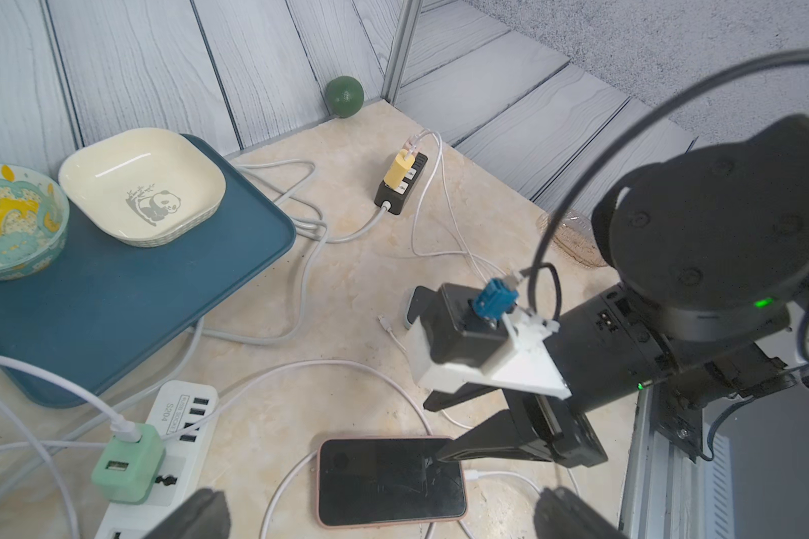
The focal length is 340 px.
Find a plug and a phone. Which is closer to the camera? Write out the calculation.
Plug: pixel (123, 474), depth ≈ 21.7 cm
Phone: pixel (382, 481), depth ≈ 32.3 cm
Comparison: 21.7 < 32.3
Answer: plug
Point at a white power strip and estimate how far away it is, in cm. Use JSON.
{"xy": [184, 401], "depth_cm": 29.4}
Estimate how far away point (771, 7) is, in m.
0.469
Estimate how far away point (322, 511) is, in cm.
30.0
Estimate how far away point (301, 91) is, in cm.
59.1
